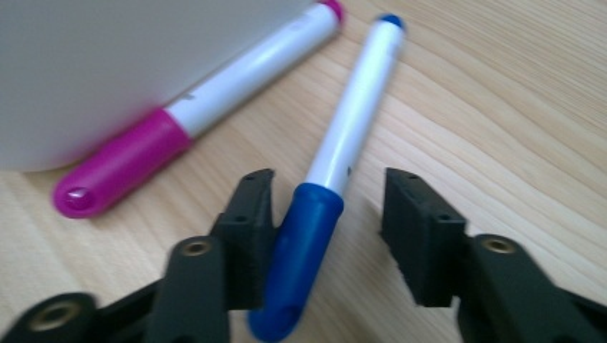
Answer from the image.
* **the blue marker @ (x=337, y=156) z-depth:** 11.0 cm
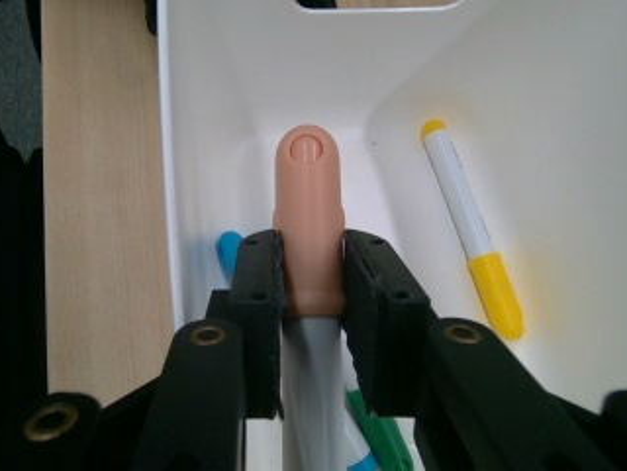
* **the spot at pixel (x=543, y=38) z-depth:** 20.4 cm
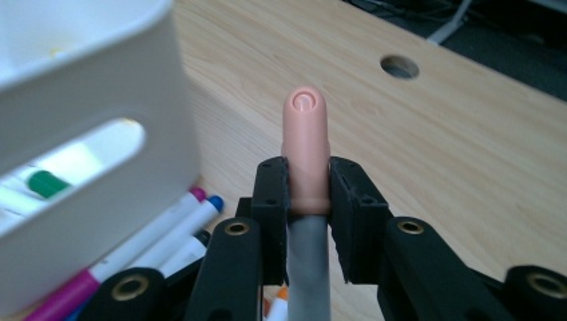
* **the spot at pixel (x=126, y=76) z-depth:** 12.2 cm
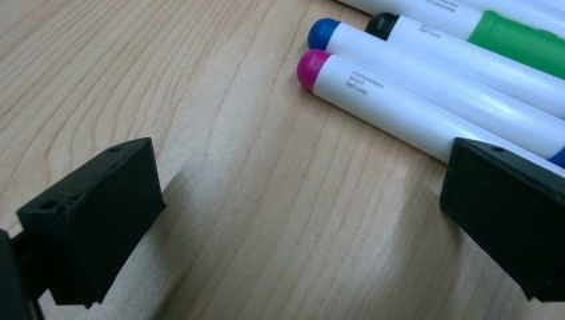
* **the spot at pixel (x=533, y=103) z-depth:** 9.9 cm
